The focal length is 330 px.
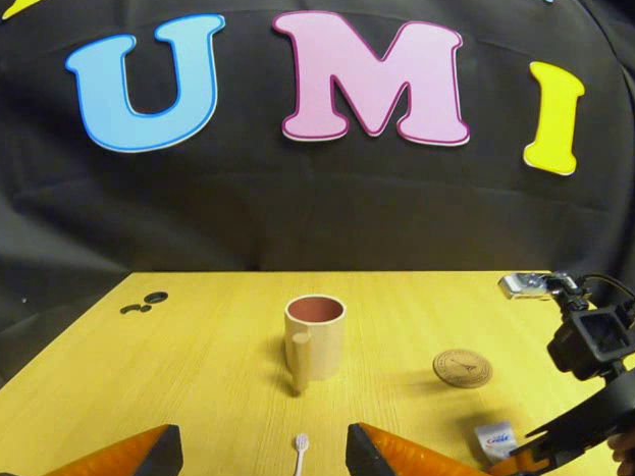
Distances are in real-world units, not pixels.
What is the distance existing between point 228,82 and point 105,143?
0.279 meters

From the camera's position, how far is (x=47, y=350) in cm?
38.6

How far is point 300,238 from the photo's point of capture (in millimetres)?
686

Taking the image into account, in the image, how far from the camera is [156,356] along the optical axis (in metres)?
0.414

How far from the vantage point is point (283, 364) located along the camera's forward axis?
415 millimetres

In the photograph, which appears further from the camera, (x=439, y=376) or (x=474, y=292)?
(x=474, y=292)

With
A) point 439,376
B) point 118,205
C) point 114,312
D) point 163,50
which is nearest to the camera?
point 439,376

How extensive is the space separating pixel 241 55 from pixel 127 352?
60.8 cm

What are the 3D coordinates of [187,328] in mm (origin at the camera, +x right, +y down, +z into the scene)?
(-219, 171, 498)

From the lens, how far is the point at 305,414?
31.9 cm

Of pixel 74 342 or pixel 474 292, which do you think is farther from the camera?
pixel 474 292

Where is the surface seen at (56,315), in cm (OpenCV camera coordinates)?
(-64.9, 19.8, 60.3)

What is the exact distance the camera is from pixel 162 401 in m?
0.319

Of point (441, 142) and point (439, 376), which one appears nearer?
point (439, 376)

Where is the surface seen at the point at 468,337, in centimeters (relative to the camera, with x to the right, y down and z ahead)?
(25.3, 17.1, 47.1)

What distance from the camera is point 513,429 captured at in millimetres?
269

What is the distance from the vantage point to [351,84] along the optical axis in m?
0.524

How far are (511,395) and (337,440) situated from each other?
24.4 centimetres

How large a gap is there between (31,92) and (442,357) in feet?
3.256

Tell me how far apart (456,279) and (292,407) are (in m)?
0.523

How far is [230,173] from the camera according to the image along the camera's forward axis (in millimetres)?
604

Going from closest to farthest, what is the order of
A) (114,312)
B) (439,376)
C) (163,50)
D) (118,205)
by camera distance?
(439,376) → (163,50) → (114,312) → (118,205)

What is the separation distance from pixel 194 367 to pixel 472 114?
0.699m
